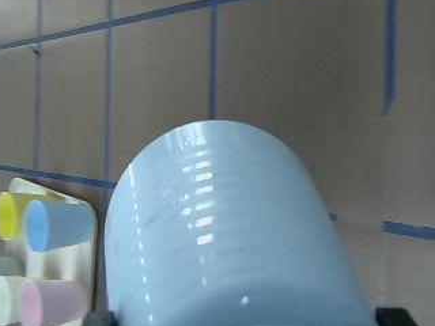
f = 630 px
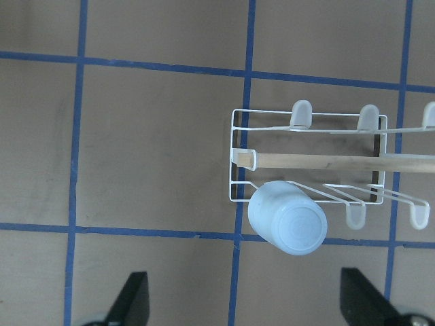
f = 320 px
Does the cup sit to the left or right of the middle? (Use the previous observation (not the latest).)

Left

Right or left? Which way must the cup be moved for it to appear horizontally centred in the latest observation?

Left

